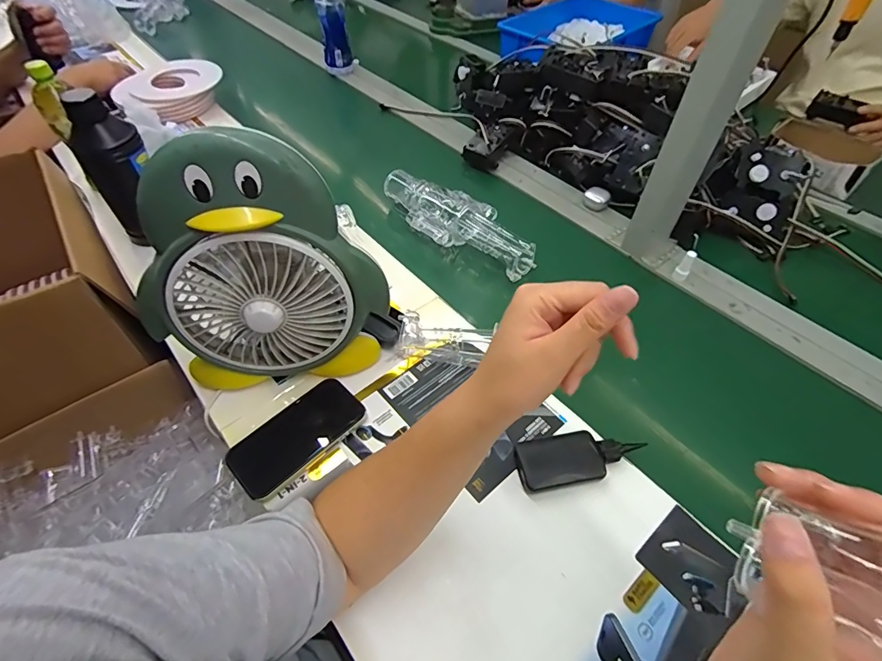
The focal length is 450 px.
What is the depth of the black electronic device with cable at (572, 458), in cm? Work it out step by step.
Endpoints: (517, 469), (646, 443)
True span: about 14.6 cm
Span in pixels = sqrt((646 - 517)^2 + (469 - 443)^2) = 132 px
Distance = focal length * true span / span in pixels = 450 * 14.6 / 132 = 49.8 cm
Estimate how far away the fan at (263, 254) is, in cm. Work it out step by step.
Endpoints: (255, 129), (255, 381)
True span: about 26.6 cm
Span in pixels = 381 - 129 = 252 px
Distance = focal length * true span / span in pixels = 450 * 26.6 / 252 = 47.5 cm
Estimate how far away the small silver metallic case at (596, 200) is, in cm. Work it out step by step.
Endpoints: (583, 198), (610, 198)
True span: about 5.1 cm
Span in pixels = 610 - 583 = 27 px
Distance = focal length * true span / span in pixels = 450 * 5.1 / 27 = 85.0 cm
